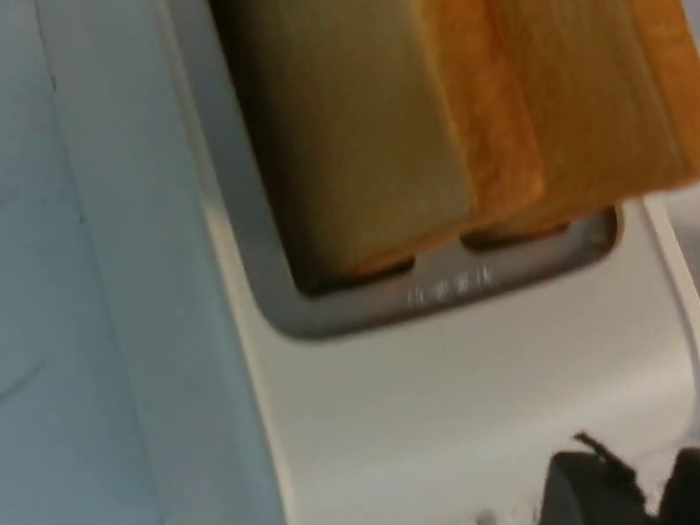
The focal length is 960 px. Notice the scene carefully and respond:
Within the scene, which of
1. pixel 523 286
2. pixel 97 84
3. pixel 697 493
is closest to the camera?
pixel 697 493

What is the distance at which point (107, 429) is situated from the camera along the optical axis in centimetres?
35.3

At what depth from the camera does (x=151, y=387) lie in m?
0.311

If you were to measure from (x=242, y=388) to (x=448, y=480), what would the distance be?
5.1 cm

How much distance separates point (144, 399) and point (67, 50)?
4.77 inches

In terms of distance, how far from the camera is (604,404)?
9.09 inches

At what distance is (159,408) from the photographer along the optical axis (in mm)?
302

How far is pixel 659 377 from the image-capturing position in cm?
23.6

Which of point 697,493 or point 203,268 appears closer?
point 697,493

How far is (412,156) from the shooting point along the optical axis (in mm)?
193

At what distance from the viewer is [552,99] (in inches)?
7.79

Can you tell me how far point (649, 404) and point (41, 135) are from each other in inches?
9.99

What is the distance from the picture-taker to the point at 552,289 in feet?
0.757

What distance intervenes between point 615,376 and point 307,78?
100 millimetres

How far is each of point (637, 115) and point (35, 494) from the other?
251 mm

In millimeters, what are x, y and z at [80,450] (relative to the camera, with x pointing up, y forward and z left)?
(-70, 349, 100)

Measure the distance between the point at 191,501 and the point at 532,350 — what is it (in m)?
0.124

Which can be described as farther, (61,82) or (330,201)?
(61,82)

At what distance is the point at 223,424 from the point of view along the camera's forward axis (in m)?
0.222

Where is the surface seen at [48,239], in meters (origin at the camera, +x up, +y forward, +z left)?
(0.009, 0.366, 0.117)

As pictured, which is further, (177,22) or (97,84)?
(97,84)

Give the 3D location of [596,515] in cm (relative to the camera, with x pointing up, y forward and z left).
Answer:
(-2.6, 10.1, -2.5)

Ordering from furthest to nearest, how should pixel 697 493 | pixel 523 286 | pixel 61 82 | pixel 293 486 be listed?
pixel 61 82 > pixel 523 286 > pixel 293 486 > pixel 697 493
